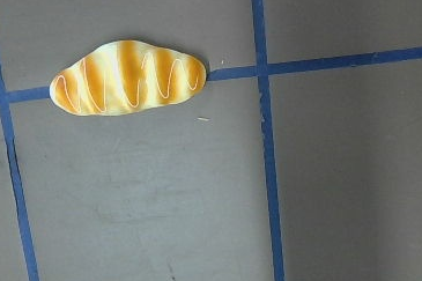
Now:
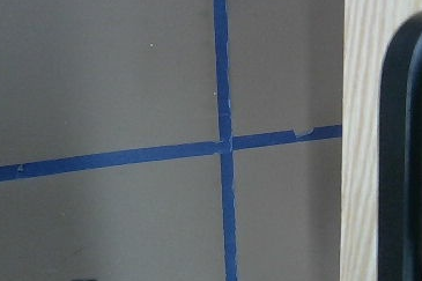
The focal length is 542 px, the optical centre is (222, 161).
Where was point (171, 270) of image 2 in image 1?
out of view
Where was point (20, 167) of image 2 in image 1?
[375, 54]
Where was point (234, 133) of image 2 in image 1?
out of view
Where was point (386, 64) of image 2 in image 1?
out of view
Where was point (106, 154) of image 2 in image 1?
out of view
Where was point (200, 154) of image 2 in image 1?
out of view
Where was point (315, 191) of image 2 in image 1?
out of view
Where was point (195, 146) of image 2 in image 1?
out of view
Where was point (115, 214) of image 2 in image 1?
out of view
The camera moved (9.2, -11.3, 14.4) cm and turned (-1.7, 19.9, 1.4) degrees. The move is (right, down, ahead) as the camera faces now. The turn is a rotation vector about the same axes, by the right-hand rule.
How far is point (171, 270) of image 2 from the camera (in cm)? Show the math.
Match in image 1: out of view, so can't triangulate
Estimated depth ≈ 39.9 cm
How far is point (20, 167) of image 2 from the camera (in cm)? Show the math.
Match in image 1: (375, 54)
Lens distortion: small
Corrected for the turn = (375, 54) rotated by (1.7, -19.9, -1.4) degrees = (180, 40)
Shift in x = 180 − 20 = 160 px
Pixels from centre = 180 − 222 = -42 px
Depth = (focal length × move right − pixels from centre × move ahead) ÷ shift = (542 × 9.2 − (-42) × 14.4) ÷ 160 = (4986.4 − (-604.8)) ÷ 160 = 5591.2 ÷ 160 = 34.9 cm
